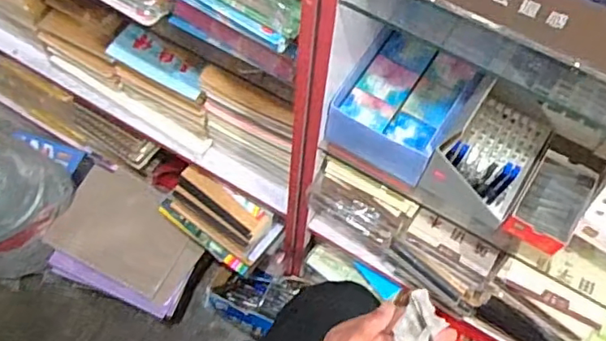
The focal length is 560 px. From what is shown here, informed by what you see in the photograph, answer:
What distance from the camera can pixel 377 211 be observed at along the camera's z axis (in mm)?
803

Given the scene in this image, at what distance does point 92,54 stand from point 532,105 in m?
0.783

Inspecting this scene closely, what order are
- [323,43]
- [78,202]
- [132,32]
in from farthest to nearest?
[78,202]
[132,32]
[323,43]

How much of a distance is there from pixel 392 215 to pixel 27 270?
2.937ft

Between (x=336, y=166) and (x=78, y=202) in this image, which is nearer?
(x=336, y=166)

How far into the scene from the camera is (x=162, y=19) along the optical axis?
758mm

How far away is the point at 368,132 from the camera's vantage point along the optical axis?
2.364 ft

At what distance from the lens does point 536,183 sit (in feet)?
2.348

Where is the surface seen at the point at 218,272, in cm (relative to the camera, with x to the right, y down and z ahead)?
(-18.4, 22.4, 120.6)

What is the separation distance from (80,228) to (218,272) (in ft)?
1.136

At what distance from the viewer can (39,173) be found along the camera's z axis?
110.8 cm

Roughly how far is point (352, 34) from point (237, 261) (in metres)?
0.597

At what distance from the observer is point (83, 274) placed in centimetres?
120.7

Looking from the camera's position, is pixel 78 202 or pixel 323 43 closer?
pixel 323 43

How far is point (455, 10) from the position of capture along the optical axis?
542mm

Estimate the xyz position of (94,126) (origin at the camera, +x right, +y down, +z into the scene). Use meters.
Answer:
(-0.471, -0.098, 1.261)

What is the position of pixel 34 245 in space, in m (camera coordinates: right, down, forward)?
(-0.590, 0.166, 1.205)

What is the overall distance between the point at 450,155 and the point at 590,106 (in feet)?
0.535

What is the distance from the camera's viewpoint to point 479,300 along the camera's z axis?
831 millimetres

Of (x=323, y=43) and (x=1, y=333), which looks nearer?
(x=323, y=43)

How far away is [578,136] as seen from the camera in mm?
757

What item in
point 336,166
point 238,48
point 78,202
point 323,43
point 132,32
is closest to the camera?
point 323,43

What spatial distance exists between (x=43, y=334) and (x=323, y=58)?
1053 millimetres
